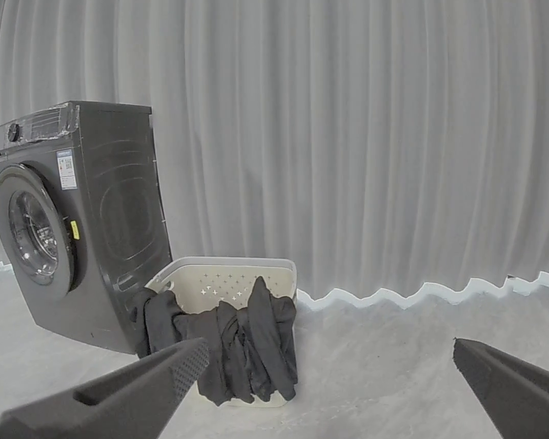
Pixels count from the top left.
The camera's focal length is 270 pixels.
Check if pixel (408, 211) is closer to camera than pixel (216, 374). No
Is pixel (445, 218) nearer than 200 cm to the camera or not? Yes
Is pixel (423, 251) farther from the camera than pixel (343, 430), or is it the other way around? Pixel (423, 251)
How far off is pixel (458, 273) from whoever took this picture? 96.2 cm
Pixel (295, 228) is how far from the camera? 104.8 cm
